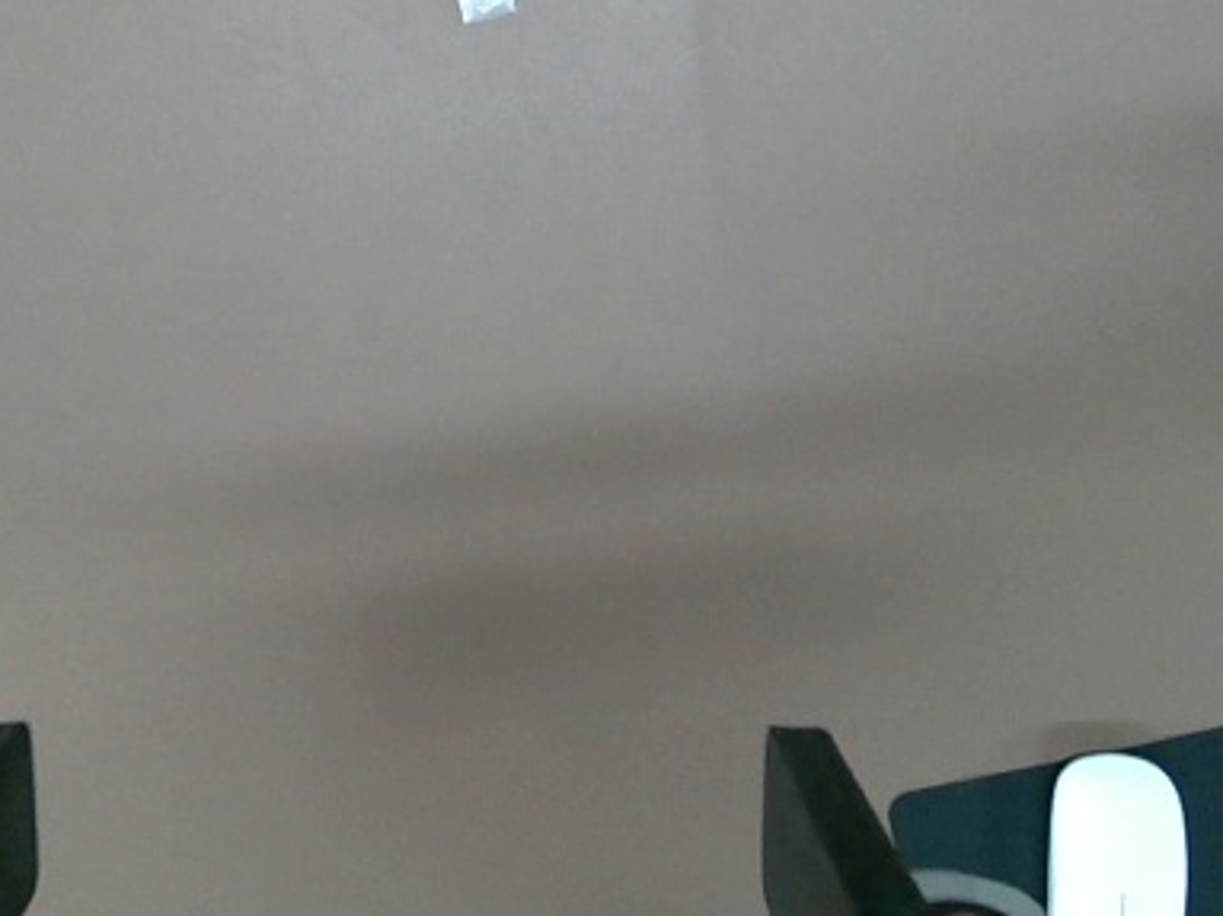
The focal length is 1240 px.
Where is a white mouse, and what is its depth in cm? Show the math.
Location: (1119, 818)
Edges: (1052, 871), (1186, 871)
Span in pixels = 1186 − 1052 = 134 px
Real span ≈ 5.8 cm
Depth = focal length × real span / span in pixels = 1240 × 5.8 / 134 = 53.7 cm
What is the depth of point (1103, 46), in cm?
53.6
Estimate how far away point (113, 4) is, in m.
0.563
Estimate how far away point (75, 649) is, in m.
0.594
